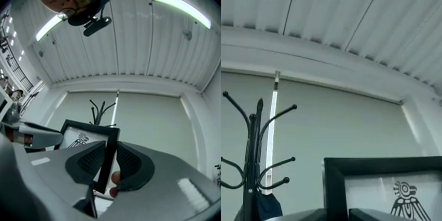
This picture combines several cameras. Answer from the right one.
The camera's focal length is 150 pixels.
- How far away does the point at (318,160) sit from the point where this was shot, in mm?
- 1129 mm
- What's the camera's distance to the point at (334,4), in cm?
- 137.2 cm
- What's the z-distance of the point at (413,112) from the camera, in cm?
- 196.7 cm
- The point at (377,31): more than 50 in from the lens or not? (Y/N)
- Y
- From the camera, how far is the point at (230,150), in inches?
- 36.8 in
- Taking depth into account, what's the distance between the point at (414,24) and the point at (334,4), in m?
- 0.956 m
